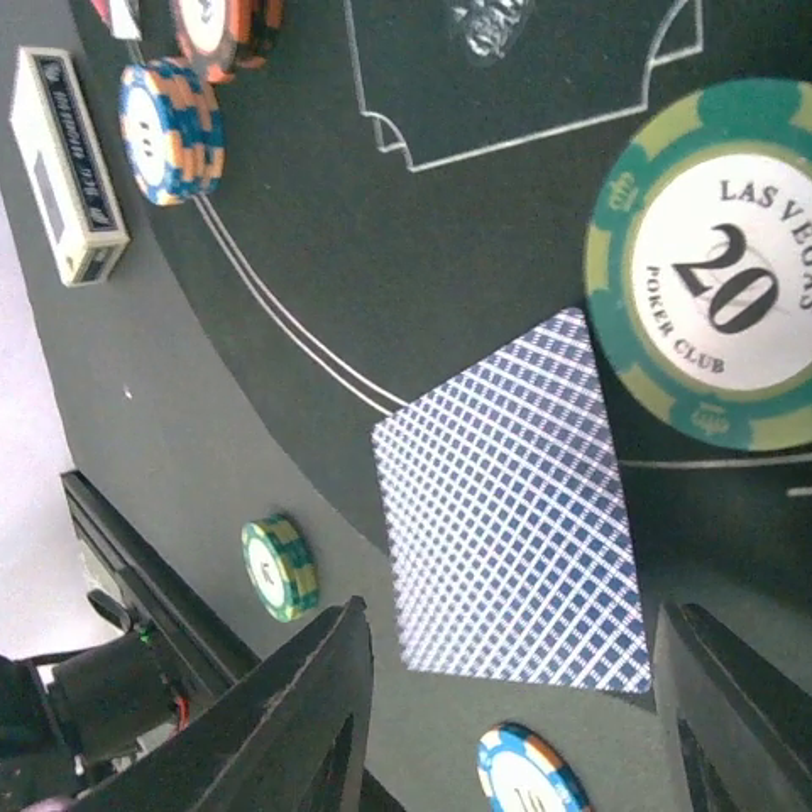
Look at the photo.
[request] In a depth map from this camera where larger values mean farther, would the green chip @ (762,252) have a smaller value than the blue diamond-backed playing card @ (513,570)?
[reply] Yes
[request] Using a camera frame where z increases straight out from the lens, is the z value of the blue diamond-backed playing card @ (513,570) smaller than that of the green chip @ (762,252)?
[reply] No
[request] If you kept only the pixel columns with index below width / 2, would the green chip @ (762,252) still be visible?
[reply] No
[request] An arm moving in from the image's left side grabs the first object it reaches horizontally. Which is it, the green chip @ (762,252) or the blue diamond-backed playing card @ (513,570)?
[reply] The blue diamond-backed playing card
